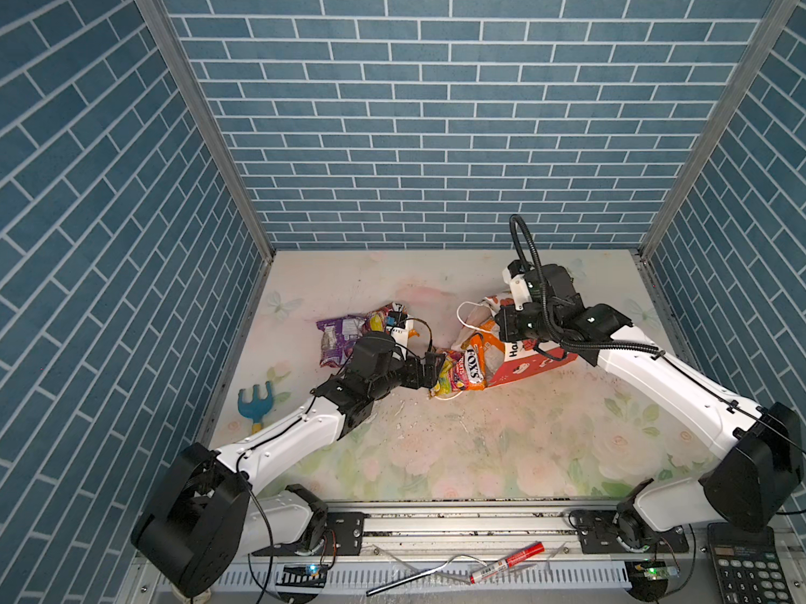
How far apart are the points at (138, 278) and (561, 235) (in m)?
1.08
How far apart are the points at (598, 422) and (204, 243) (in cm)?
102.0
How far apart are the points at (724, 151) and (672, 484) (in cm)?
79.4
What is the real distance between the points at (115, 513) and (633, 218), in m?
1.38
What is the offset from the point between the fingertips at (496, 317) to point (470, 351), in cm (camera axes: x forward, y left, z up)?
11.8, 4.7, -8.8
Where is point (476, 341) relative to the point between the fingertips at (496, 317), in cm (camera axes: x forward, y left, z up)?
14.3, 2.9, -6.9
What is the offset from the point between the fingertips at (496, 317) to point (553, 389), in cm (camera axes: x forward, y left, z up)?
12.7, -15.3, -18.2
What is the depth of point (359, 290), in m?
1.16
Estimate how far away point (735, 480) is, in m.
0.43
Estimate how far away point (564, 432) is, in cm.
88.3
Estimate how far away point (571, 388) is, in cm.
95.8
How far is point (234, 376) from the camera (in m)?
0.98
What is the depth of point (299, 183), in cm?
110.2
